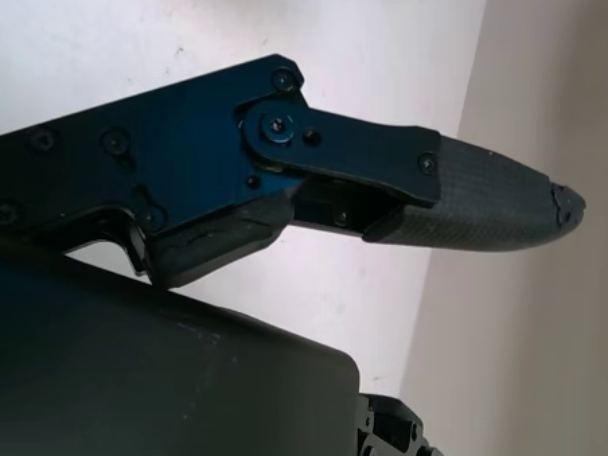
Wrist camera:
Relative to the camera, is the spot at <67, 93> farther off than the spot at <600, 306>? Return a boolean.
false

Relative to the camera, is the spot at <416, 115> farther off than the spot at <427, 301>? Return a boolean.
false

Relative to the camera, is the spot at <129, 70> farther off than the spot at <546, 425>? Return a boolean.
false

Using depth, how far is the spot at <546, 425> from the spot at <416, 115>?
I get 52.1 cm.

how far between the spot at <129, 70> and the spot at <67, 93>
About 3.8 cm.

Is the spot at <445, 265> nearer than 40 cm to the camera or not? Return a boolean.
false

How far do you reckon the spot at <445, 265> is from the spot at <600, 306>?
It's about 30.9 cm.

